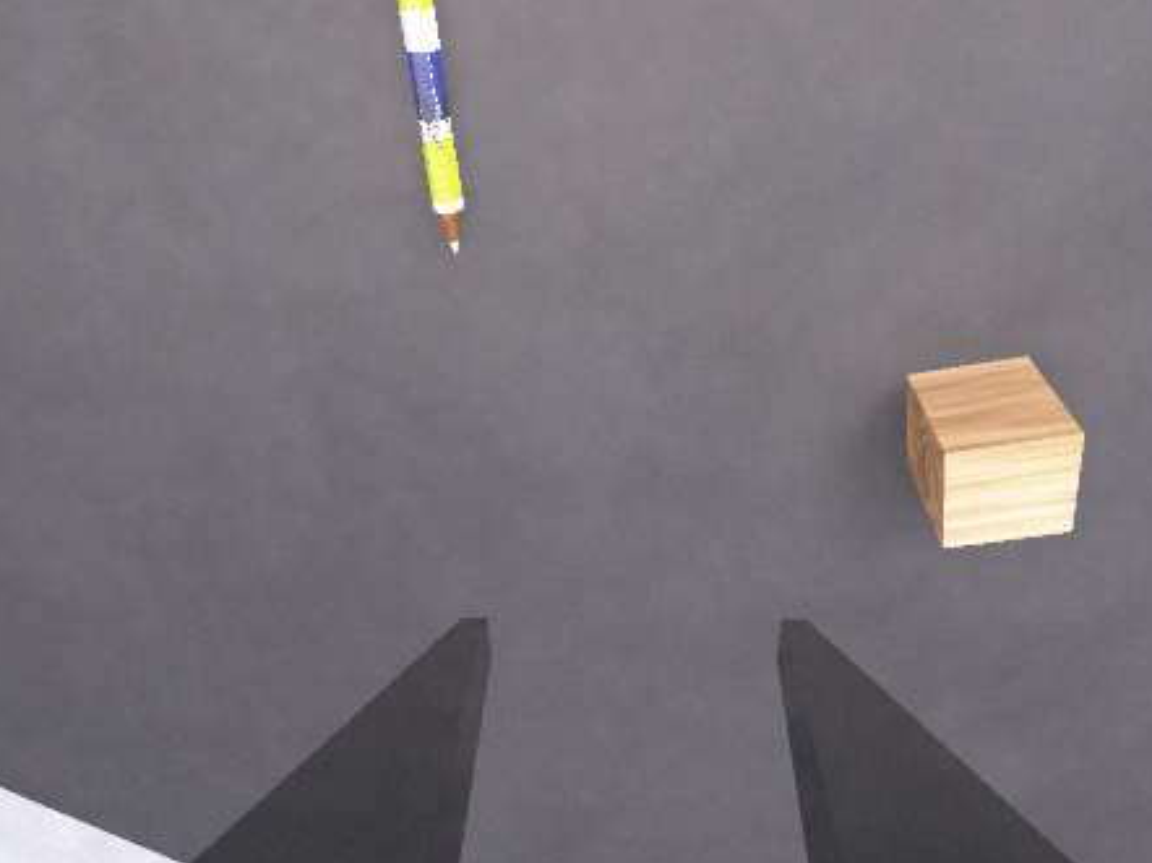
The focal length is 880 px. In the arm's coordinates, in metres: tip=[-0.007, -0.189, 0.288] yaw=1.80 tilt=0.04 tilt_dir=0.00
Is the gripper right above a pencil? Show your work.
Pencil: pixel (423, 45)
Going straight down, the gripper lands at: (641, 169)
Error right in the image: about -0.060 m
Error up in the image: about 0.035 m
Image right, in the arm's axes = (cos(yaw), sin(yaw)) = (cos(1.80), sin(1.80)) = (-0.227, 0.974)
Image up, in the arm's axes = (-sin(yaw), cos(yaw)) = (-0.974, -0.227)
Move = error right * image right + error up * image up = -0.060 * (-0.227, 0.974) + 0.035 * (-0.974, -0.227) = (-0.020, -0.066) m
New position = tip + move = (-0.007, -0.189) + (-0.020, -0.066) = (-0.027, -0.255) m
Distance to move = sqrt((-0.020)^2 + (-0.066)^2) = 0.069 m
Lined up (within 0.02 m)? 0.069 >= 0.02, so no
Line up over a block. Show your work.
Block: pixel (991, 452)
Going straight down, the gripper lands at: (641, 169)
Error right in the image: about 0.106 m
Error up in the image: about -0.069 m
Image right, in the arm's axes = (cos(yaw), sin(yaw)) = (cos(1.80), sin(1.80)) = (-0.227, 0.974)
Image up, in the arm's axes = (-sin(yaw), cos(yaw)) = (-0.974, -0.227)
Move = error right * image right + error up * image up = 0.106 * (-0.227, 0.974) + (-0.069) * (-0.974, -0.227) = (0.043, 0.119) m
New position = tip + move = (-0.007, -0.189) + (0.043, 0.119) = (0.036, -0.070) m
Distance to move = sqrt(0.043^2 + 0.119^2) = 0.127 m
Lined up to begin with (within 0.02 m)? 0.127 >= 0.02, so no
